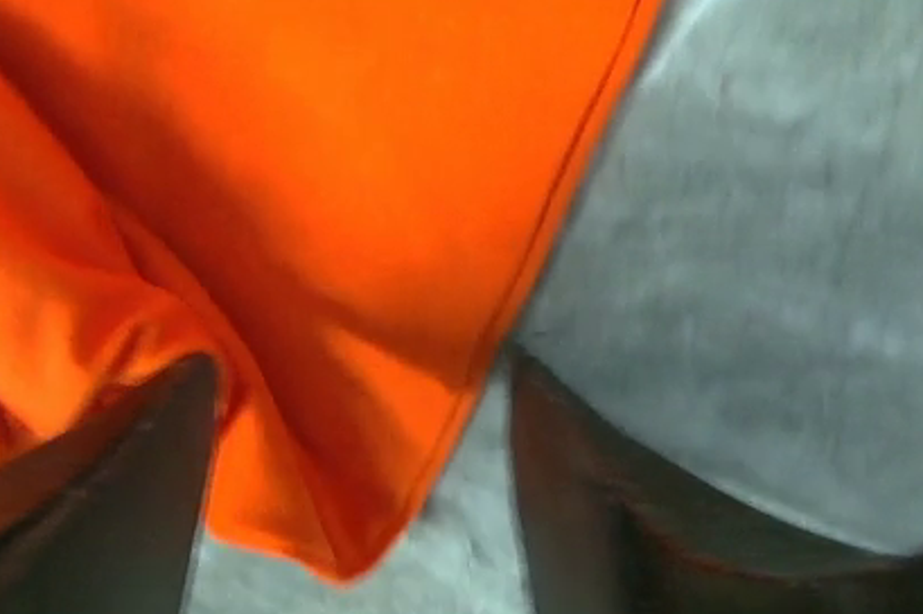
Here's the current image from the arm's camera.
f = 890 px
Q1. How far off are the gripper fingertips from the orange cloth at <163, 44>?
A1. 6.3 cm.

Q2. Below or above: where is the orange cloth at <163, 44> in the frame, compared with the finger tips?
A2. Above.

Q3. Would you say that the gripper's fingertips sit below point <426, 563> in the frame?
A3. No.

